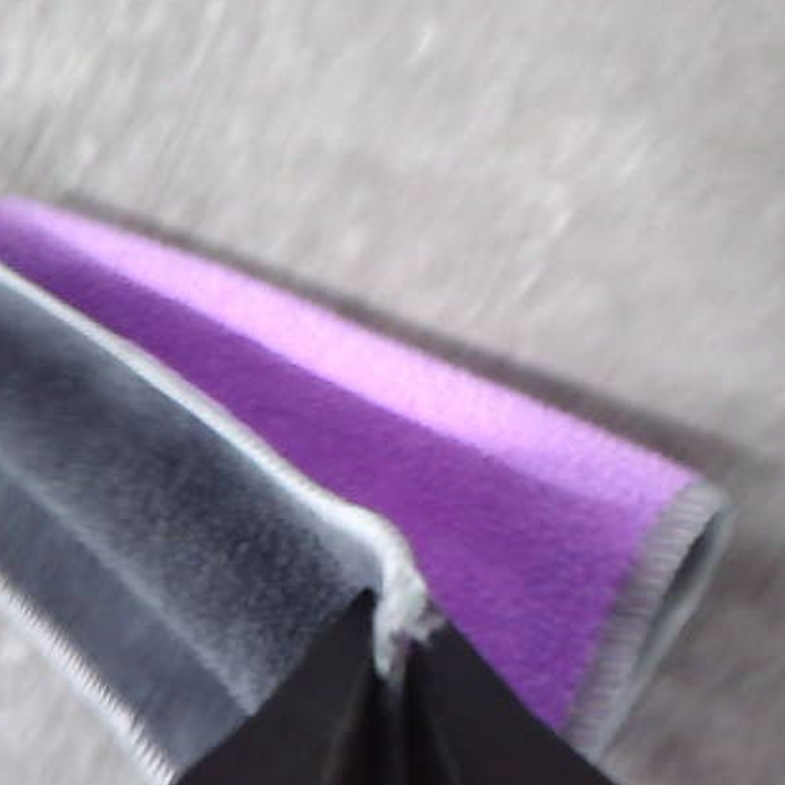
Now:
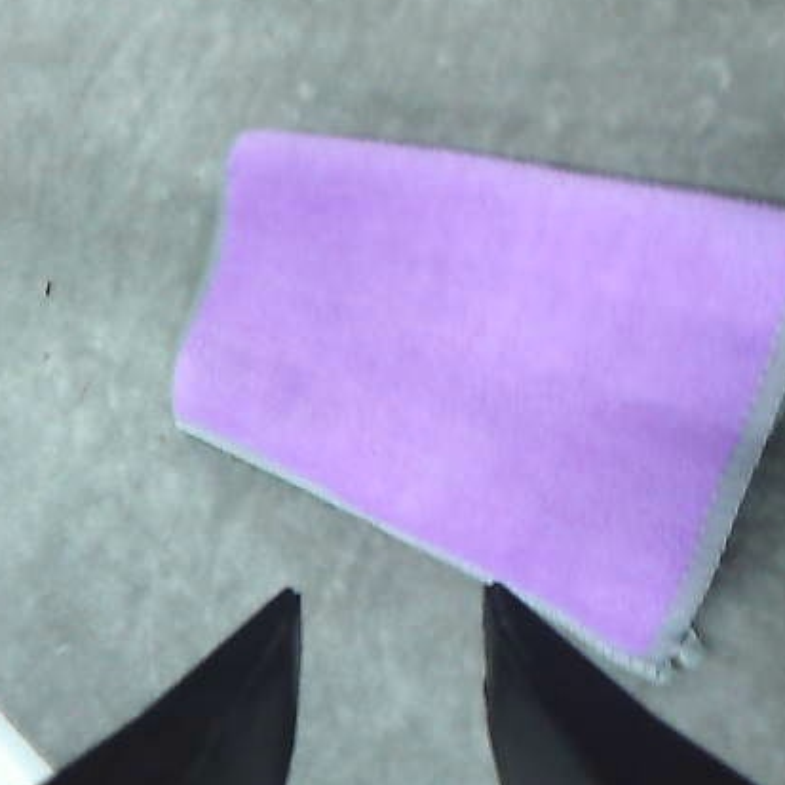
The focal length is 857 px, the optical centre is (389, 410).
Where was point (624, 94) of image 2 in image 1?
[435, 218]
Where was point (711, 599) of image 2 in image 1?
out of view
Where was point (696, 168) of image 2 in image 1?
[513, 343]
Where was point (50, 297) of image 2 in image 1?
out of view
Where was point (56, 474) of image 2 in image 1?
out of view
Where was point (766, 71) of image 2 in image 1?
[612, 217]
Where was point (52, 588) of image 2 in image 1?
out of view
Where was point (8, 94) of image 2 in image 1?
out of view
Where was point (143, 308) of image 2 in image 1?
out of view
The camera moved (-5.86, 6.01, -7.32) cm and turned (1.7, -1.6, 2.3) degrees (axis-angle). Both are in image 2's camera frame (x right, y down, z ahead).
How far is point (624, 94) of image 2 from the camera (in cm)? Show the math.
Same point in image 1: (435, 218)
Lens distortion: small
Without the rotation = (435, 218) rotated by (-1.7, 1.6, -2.3) degrees = (451, 242)
Disparity in x = 451 - 624 = -173 px
Pixels from centre = 451 - 389 = 62 px
Depth = (focal length · move right - pixels from centre · move ahead) / disparity = (857 · (-5.86) - 62 · (-7.32)) / (-173) = (-5022.02 - (-453.84)) / (-173) = -4568.18 / (-173) = 26.4 cm
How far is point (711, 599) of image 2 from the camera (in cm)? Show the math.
Same point in image 1: out of view, so can't triangulate
Depth ≈ 22.0 cm
